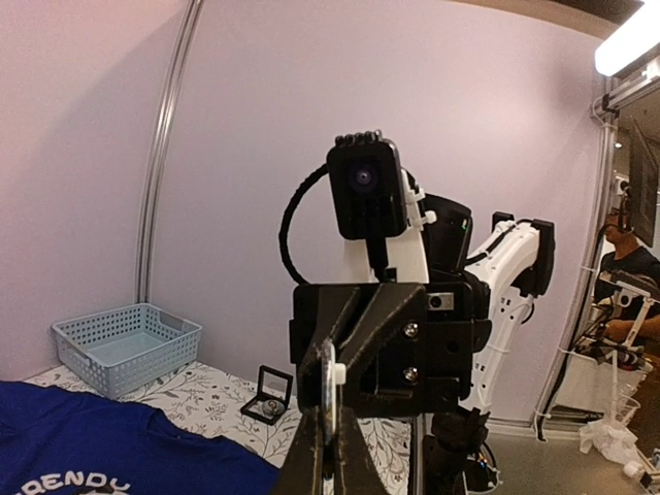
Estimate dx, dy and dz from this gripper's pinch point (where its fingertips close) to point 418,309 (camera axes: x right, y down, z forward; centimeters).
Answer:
(4.1, -2.2, 5.9)

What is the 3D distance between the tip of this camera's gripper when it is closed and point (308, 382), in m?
0.018

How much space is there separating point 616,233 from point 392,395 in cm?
70.7

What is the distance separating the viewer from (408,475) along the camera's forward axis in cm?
48.6

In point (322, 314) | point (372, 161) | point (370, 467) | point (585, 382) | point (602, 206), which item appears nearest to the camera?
point (370, 467)

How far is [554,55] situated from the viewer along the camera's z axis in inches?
23.17

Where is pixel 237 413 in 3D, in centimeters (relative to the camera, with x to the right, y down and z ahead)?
(-16.8, 32.0, 59.5)

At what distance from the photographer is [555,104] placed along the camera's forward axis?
0.601 meters

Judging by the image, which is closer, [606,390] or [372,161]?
[372,161]

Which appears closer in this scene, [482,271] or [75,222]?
[482,271]

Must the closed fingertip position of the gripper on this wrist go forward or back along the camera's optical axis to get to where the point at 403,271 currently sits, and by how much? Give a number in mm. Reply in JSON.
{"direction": "forward", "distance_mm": 102}

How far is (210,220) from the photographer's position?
0.792m

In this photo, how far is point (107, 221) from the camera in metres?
0.699

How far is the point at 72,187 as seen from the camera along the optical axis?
581mm

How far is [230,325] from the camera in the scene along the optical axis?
797 millimetres

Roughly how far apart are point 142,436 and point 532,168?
0.866 m

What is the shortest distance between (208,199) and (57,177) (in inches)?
13.95

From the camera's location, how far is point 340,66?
70.1 centimetres

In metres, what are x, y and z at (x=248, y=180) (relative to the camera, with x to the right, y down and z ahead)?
(-0.176, -0.138, 0.765)

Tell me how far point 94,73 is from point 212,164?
1.147ft

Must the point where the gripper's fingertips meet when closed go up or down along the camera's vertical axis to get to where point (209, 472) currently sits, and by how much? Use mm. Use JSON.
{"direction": "down", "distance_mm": 281}

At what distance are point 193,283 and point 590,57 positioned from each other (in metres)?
1.089

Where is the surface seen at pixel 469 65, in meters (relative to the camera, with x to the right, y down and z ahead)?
(0.302, -0.375, 0.638)

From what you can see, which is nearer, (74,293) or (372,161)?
(372,161)

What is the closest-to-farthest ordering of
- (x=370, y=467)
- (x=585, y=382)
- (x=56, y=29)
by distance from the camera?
(x=370, y=467) < (x=56, y=29) < (x=585, y=382)

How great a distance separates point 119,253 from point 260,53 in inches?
23.10

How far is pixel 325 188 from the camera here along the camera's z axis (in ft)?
2.371
